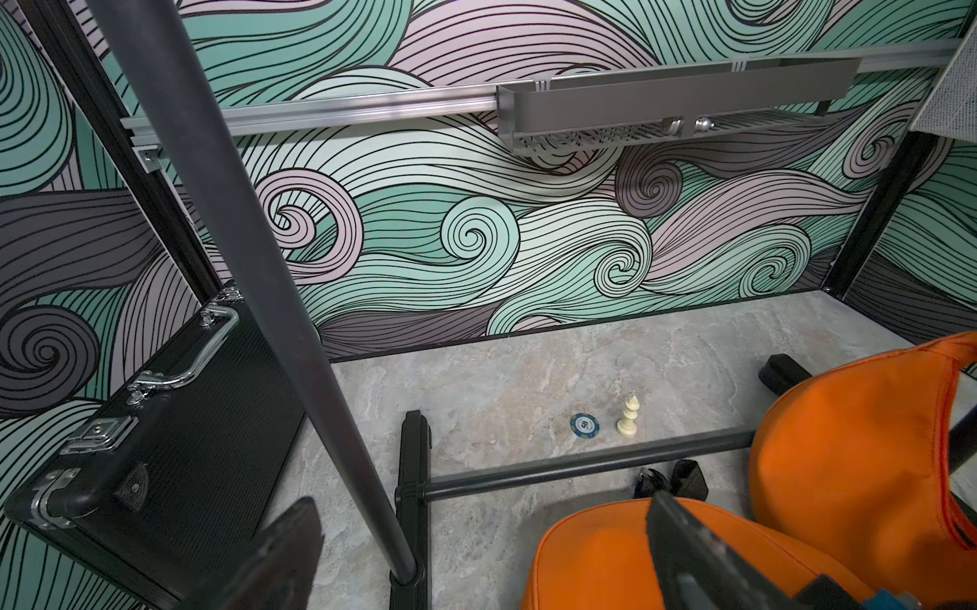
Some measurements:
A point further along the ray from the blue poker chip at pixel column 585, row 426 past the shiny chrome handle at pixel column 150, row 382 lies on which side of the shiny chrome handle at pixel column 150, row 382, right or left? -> Left
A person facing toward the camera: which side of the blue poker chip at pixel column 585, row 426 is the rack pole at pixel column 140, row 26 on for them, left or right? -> Right
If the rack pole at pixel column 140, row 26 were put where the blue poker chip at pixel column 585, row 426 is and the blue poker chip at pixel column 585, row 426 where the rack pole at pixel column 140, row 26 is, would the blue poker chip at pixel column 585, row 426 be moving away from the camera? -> No
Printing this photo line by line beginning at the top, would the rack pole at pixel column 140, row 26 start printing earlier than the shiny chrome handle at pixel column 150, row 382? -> Yes
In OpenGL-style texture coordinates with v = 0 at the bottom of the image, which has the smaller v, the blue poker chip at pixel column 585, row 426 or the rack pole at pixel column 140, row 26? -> The blue poker chip
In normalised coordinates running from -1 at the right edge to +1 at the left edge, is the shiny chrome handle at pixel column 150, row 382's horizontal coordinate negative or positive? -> Positive
